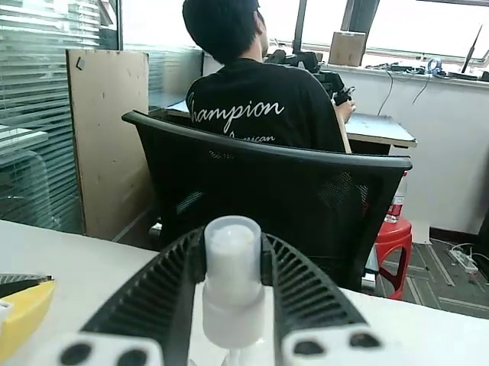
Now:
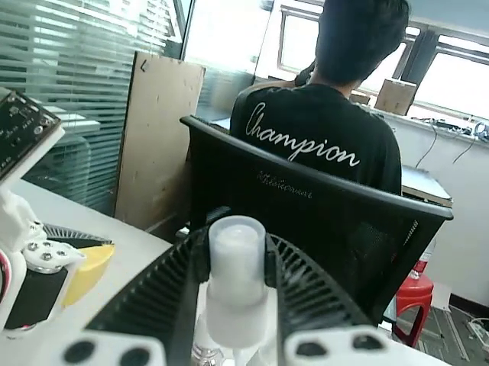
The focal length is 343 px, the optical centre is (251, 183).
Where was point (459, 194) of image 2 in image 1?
[423, 132]
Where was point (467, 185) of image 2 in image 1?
[428, 123]
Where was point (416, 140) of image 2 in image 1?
[375, 88]
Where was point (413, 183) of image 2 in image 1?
[377, 131]
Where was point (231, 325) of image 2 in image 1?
moved
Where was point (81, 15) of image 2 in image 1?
[0, 22]
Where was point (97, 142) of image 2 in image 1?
[49, 153]
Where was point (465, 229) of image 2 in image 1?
[433, 166]
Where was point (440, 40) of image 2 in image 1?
out of view
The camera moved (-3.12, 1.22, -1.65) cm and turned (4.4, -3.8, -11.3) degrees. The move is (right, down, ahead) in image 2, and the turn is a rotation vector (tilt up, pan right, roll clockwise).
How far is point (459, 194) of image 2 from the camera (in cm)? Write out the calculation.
Match in image 1: (423, 132)
Lens distortion: small
Corrected for the turn = (423, 132) rotated by (-4.4, 3.8, 11.3) degrees = (456, 195)
Disparity in x = 456 - 459 = -3 px, too small to triangulate
Depth ≈ 205.2 cm
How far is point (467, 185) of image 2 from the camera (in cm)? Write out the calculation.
Match in image 1: (428, 123)
Lens distortion: small
Corrected for the turn = (428, 123) rotated by (-4.4, 3.8, 11.3) degrees = (463, 187)
Disparity in x = 463 - 467 = -4 px, too small to triangulate
Depth ≈ 203.0 cm
